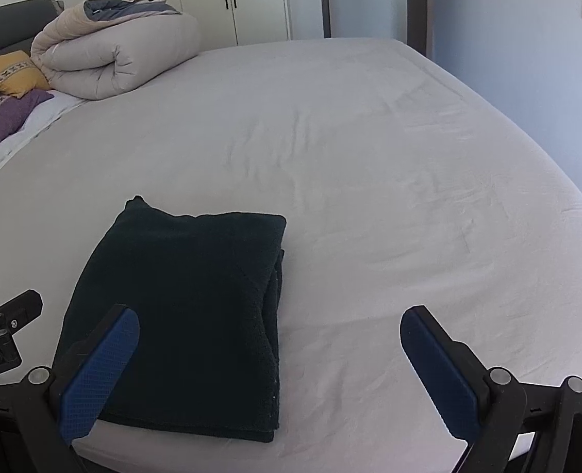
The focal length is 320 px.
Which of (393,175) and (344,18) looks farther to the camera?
(344,18)

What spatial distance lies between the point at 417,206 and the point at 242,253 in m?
0.256

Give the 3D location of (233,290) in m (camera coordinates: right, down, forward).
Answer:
(-0.057, 0.054, 0.309)

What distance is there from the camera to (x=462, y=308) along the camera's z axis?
308 mm

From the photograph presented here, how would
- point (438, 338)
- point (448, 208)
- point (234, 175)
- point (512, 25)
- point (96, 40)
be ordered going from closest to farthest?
point (438, 338) < point (448, 208) < point (234, 175) < point (96, 40) < point (512, 25)

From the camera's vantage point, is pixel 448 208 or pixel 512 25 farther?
pixel 512 25

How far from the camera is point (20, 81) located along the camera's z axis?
0.925 meters

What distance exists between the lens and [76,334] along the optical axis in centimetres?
26.7

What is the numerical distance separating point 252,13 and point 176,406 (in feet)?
7.930

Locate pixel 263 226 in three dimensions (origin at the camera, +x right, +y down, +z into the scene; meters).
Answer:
(-0.034, -0.012, 0.384)

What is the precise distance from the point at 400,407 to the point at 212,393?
16.5 centimetres

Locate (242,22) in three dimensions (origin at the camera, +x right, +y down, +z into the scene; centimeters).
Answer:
(-33.9, -156.3, 193.9)

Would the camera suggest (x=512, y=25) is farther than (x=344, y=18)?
No

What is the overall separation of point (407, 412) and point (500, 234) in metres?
0.278

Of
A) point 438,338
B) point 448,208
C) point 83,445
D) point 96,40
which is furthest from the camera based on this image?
point 96,40

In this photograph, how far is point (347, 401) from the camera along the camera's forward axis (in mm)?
256

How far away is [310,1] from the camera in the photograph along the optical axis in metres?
2.031

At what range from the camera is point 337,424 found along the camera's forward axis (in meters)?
0.240

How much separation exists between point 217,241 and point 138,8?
51.88 inches

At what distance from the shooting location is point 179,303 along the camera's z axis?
302 mm

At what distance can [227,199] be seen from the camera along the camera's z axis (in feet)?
1.570

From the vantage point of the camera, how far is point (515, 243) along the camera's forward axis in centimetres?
36.0

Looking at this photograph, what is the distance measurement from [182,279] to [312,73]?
2.763 ft
